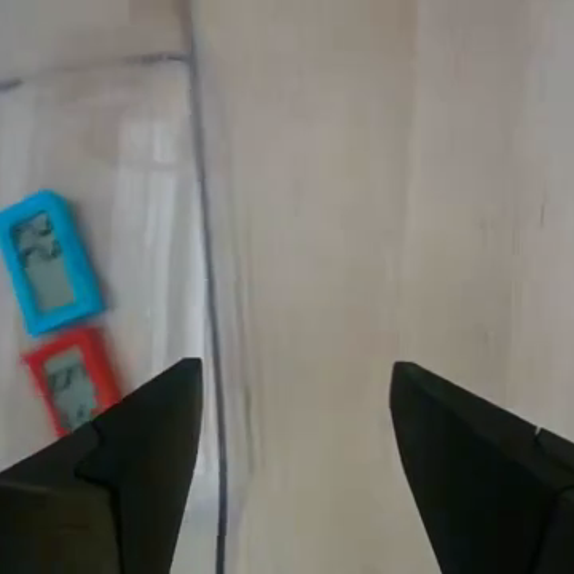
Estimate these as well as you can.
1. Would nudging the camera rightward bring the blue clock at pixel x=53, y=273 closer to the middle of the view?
No
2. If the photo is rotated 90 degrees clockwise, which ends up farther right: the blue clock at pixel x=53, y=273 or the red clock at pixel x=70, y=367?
The blue clock
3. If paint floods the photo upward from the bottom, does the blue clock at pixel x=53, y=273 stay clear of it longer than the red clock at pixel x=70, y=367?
Yes
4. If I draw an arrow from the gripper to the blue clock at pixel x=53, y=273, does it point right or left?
Left
